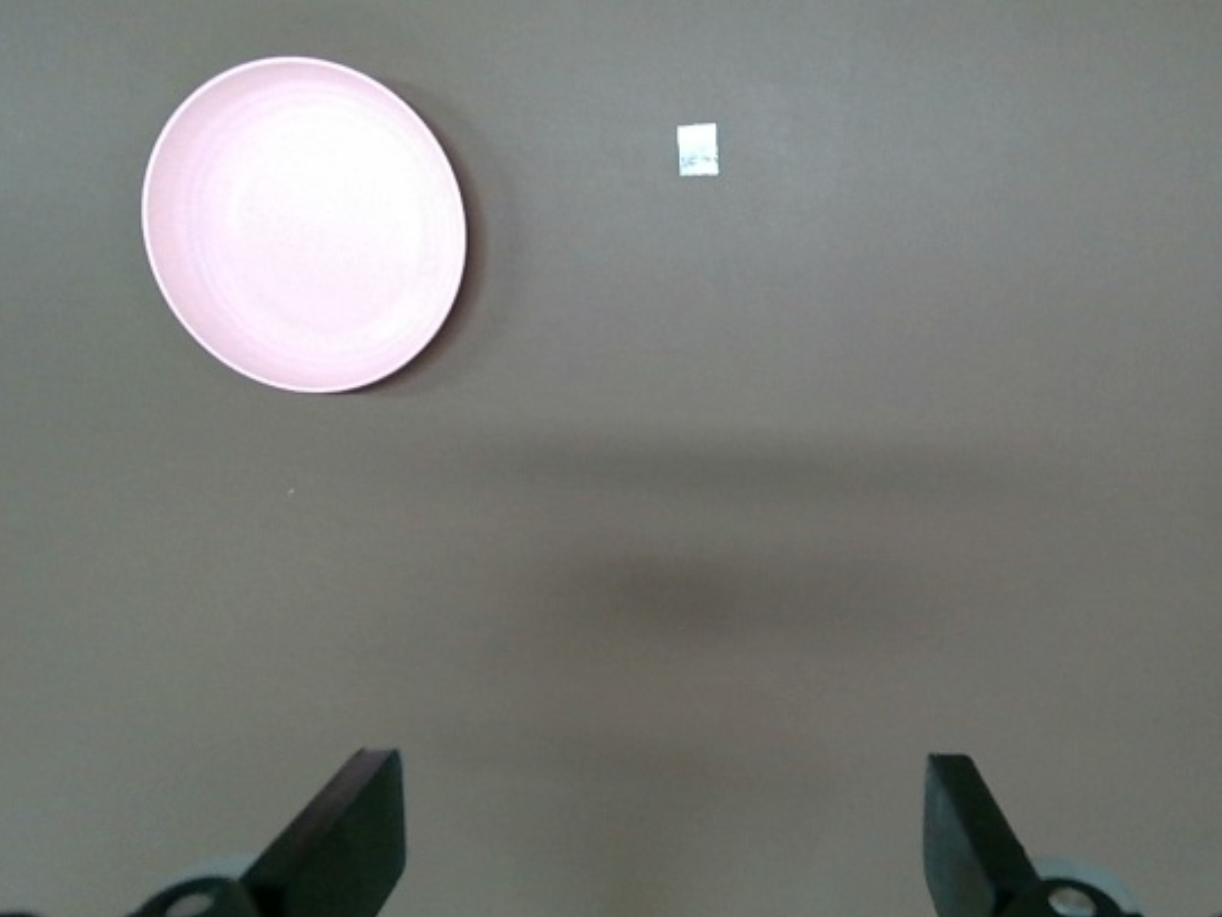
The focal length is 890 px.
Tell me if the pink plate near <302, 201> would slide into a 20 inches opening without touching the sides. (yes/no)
Yes

